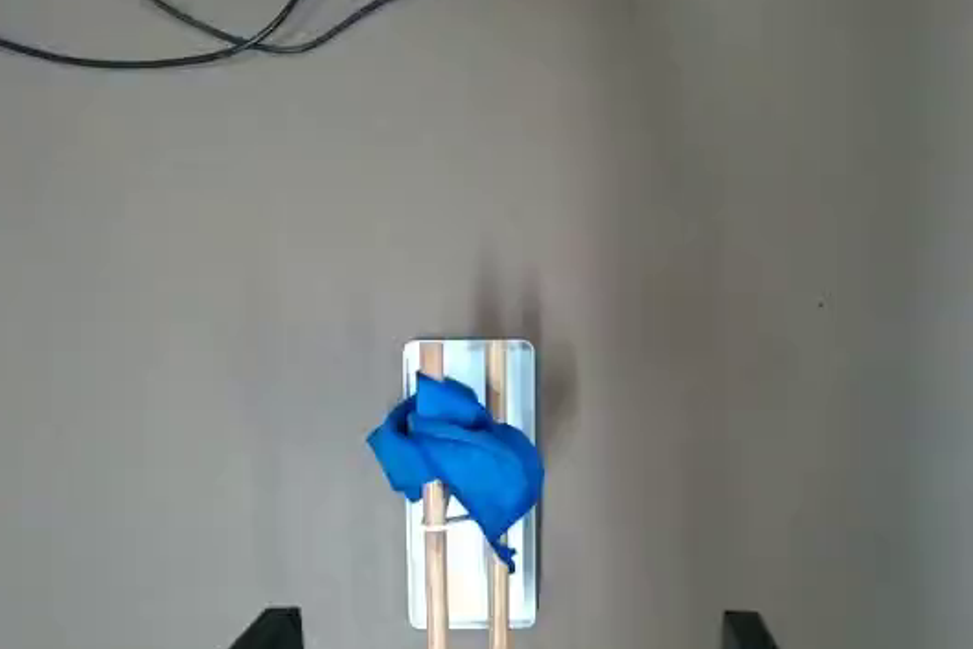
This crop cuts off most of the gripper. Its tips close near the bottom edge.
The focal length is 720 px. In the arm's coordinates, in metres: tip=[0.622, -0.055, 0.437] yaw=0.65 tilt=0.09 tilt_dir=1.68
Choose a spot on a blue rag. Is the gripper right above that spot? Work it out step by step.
Blue rag: at (457, 453)
Spot straight below the gripper: (527, 444)
Gap right in the picture ≈ -0.043 m
Gap up in the picture ≈ -0.001 m
Picture right, in the arm's axes = (cos(yaw), sin(yaw)) = (cos(0.65), sin(0.65)) = (0.796, 0.605)
Picture up, in the arm's axes = (-sin(yaw), cos(yaw)) = (-0.605, 0.796)
Move = gap right · picture right + gap up · picture up = -0.043 · (0.796, 0.605) + (-0.001) · (-0.605, 0.796) = (-0.034, -0.027) m
Goal = tip + move = (0.622, -0.055) + (-0.034, -0.027) = (0.588, -0.082) m
Length of the move = √((-0.034)² + (-0.027)²) = 0.043 m
Lined up (within 0.02 m)? 0.043 ≥ 0.02, so no
